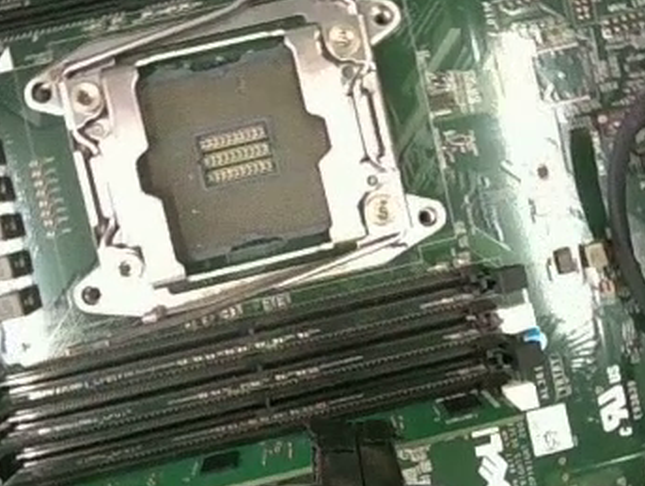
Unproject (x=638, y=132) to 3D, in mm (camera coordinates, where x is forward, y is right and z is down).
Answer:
(187, 80, -28)

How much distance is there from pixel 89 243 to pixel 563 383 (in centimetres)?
13.8

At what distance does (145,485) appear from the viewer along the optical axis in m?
0.194

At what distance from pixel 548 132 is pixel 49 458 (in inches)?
6.47

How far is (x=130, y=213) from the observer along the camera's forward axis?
19.5 cm

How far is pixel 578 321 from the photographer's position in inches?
8.26

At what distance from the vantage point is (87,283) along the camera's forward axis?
0.203 meters

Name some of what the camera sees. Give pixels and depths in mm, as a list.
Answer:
- ram [158,477]: 195 mm

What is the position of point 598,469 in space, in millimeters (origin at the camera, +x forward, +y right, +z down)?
(213, 79, 65)

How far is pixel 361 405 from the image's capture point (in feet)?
0.671

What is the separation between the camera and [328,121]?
0.648 ft

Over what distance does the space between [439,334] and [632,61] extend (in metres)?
0.094

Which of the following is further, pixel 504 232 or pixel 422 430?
pixel 504 232

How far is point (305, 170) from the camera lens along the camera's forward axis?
0.200 m

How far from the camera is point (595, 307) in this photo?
0.210m

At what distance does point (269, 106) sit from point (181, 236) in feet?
0.139
